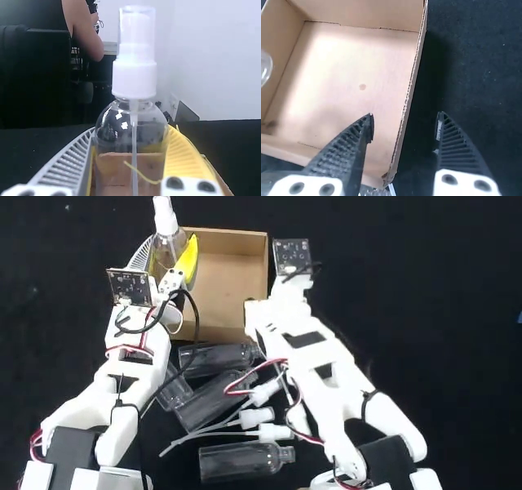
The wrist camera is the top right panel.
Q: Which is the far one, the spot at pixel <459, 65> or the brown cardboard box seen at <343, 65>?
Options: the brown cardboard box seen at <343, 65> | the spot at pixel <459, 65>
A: the brown cardboard box seen at <343, 65>
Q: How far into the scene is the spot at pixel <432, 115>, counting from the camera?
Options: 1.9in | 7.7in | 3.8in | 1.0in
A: 7.7in
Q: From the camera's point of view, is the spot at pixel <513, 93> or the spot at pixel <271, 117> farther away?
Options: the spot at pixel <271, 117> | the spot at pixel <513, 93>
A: the spot at pixel <271, 117>
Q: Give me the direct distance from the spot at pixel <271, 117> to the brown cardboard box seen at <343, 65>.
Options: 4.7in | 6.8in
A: 4.7in
